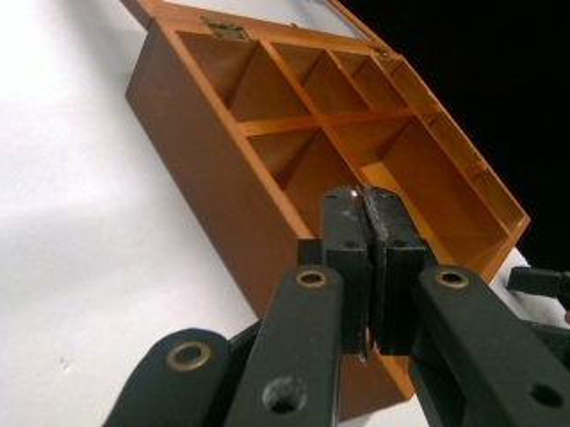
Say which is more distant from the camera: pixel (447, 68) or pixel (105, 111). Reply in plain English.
That's pixel (447, 68).
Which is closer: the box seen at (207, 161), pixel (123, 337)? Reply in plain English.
Looks like pixel (123, 337).
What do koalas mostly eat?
Koalas mostly eat eucalyptus leaves.
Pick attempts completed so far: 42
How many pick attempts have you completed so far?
42 attempts
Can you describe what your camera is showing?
An open wooden box with several compartments sits on a white surface, with black gripper fingers in front of it.
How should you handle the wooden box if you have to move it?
Gently, minding its hinged lid.
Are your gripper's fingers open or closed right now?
Closed.
